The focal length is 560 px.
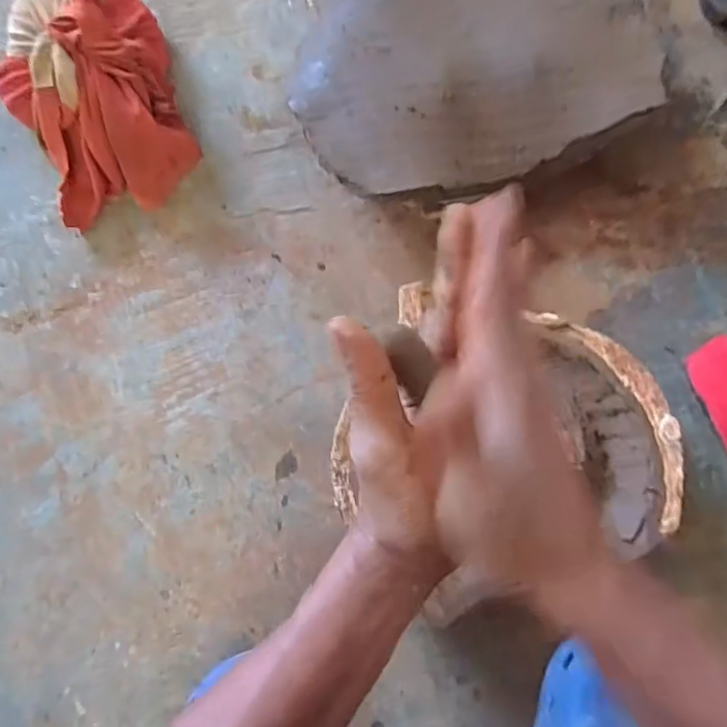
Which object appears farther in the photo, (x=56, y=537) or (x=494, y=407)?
(x=56, y=537)

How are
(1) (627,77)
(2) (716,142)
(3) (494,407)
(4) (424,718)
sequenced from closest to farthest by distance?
(3) (494,407) < (4) (424,718) < (1) (627,77) < (2) (716,142)

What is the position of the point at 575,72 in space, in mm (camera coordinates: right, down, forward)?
(189, -262, 540)

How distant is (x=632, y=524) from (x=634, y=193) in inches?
13.29

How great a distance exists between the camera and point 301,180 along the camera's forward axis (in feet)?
1.942

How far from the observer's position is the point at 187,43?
0.608 meters

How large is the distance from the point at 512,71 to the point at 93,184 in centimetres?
41.4

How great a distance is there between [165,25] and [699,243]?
60.2 centimetres

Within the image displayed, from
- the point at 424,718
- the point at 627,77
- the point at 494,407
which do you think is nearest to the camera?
the point at 494,407

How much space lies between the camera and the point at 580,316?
0.578 meters

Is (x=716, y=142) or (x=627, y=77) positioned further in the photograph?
(x=716, y=142)

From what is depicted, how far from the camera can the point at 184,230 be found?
0.581 m

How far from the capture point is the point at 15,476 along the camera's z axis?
52.3cm

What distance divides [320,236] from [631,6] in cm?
35.2

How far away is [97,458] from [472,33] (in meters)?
0.531

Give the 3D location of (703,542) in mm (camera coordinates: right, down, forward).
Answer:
(305, 163, 529)

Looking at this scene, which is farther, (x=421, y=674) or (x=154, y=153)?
(x=154, y=153)

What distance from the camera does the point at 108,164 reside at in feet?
1.781

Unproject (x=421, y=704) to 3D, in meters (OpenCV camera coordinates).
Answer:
(0.051, 0.305, 0.497)

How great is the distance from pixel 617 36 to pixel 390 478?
508mm

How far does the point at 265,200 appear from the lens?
0.587 meters

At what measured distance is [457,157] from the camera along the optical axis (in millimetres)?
531

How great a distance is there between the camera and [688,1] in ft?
2.108
